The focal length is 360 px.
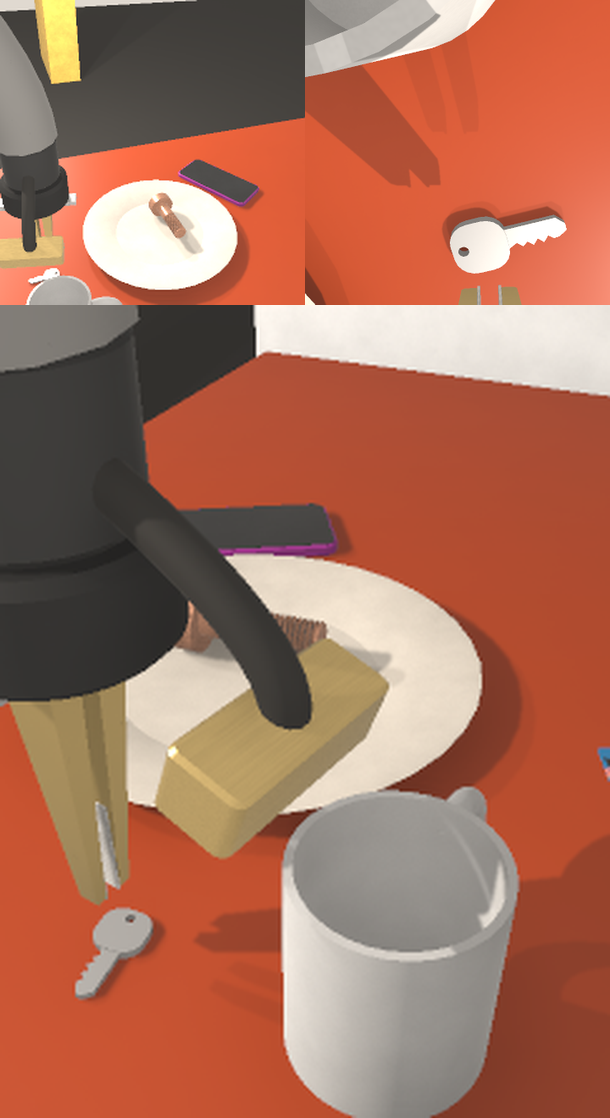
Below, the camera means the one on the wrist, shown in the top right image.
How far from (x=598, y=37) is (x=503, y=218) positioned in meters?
0.069

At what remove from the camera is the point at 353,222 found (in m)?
0.136

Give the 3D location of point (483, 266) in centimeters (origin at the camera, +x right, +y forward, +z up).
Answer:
(1.0, 13.4, -4.2)

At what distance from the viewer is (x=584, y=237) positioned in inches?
5.16

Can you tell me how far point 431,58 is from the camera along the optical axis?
0.380 ft

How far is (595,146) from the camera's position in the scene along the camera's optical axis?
12.0 cm

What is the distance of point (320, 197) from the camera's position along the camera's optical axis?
133 millimetres

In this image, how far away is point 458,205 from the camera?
0.131 meters

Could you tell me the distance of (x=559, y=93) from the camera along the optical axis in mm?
116

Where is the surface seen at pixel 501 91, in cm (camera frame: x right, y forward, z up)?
(1.4, 11.7, 2.0)

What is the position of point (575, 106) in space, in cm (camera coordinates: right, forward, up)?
(3.9, 11.7, 1.5)

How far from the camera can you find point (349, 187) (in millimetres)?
131

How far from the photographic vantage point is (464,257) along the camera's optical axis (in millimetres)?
133

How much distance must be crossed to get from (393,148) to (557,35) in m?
0.065
